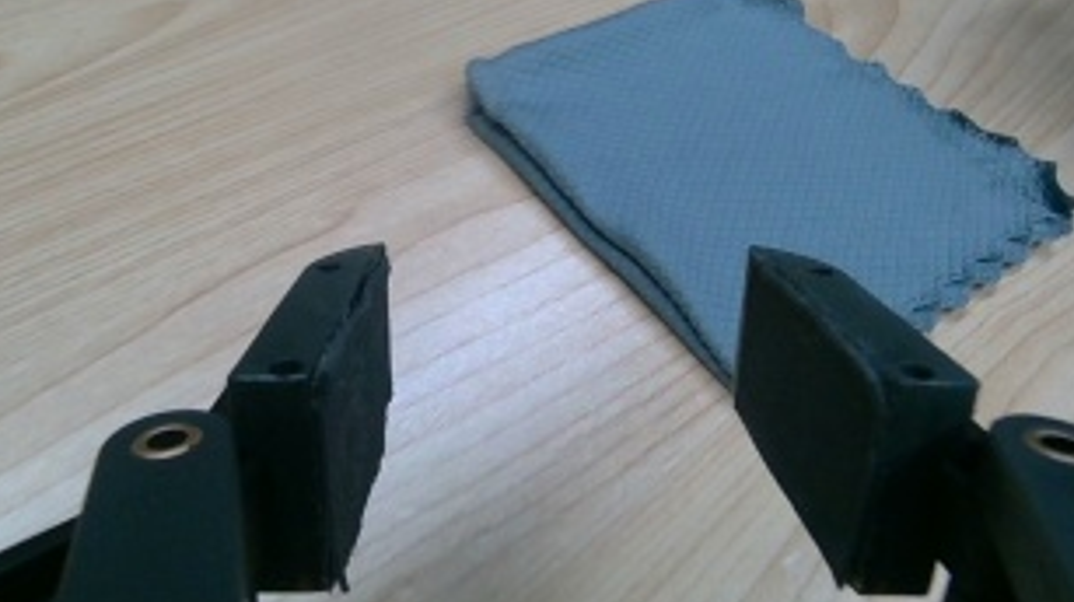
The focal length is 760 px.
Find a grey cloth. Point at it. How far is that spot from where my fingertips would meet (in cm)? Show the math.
Where the fingertips would meet: pixel (558, 313), depth ≈ 11.4 cm
Grey cloth: pixel (697, 127), depth ≈ 21.0 cm
Ahead = object depth - fingertip depth = 21.0 - 11.4 = 9.6 cm
Right of the fingertips ≈ 4.7 cm
Down from the fingertips ≈ -4.5 cm
Total distance = √(ahead² + right² + down²) = √(9.6² + 4.7² + (-4.5)²) = 11.6 cm
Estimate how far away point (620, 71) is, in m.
0.221
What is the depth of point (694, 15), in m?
0.242
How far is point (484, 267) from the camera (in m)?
0.172
